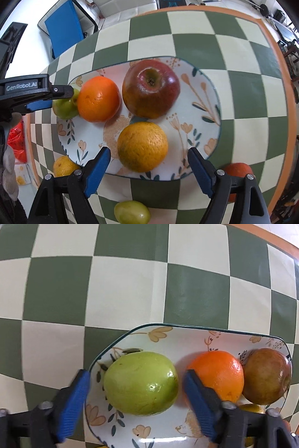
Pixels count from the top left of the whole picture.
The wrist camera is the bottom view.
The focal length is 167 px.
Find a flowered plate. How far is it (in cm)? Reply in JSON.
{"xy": [161, 441], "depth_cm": 16.6}
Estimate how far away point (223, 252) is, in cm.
17.1
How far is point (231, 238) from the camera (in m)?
0.17
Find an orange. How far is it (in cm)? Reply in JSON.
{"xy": [217, 376], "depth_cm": 12.2}
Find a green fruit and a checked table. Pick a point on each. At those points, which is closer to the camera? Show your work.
Green fruit: at (141, 382), depth ≈ 11.1 cm
Checked table: at (52, 291), depth ≈ 16.4 cm
Depths: 11.1 < 16.4
Answer: green fruit
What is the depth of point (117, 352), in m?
0.15
